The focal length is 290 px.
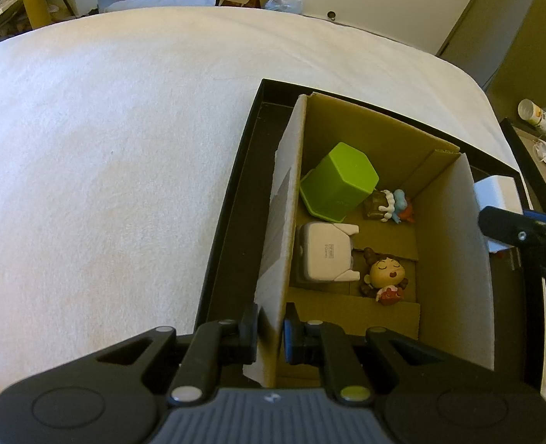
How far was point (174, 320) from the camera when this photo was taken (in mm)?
215

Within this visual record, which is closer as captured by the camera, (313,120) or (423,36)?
(313,120)

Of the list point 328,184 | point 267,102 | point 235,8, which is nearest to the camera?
point 328,184

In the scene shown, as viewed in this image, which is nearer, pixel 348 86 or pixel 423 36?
pixel 348 86

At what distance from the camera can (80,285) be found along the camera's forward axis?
212mm

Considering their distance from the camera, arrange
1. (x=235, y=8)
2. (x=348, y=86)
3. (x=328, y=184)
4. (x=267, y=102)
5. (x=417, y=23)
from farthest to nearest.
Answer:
(x=417, y=23)
(x=235, y=8)
(x=348, y=86)
(x=267, y=102)
(x=328, y=184)

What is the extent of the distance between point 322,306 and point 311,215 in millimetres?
80

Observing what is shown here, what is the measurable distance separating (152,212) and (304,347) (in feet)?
0.68

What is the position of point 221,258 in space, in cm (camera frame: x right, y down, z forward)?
(-4.4, 3.1, 24.3)

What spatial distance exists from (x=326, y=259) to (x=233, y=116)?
0.676ft

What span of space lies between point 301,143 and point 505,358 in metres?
0.35

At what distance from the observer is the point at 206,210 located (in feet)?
0.86

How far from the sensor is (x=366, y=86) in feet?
1.27

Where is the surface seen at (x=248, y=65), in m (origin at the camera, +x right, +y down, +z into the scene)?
(-0.034, -0.223, 0.367)

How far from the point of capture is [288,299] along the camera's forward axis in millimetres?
219

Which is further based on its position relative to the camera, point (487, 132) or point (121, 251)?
point (487, 132)

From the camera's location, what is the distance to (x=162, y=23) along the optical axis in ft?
1.31

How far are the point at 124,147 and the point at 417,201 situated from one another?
31.7 centimetres

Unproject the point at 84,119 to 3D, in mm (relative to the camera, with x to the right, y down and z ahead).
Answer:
(-236, -133, 293)

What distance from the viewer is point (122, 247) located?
0.767 feet

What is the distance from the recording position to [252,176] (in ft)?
0.93

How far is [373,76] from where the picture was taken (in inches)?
15.89

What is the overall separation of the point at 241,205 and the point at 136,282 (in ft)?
0.39
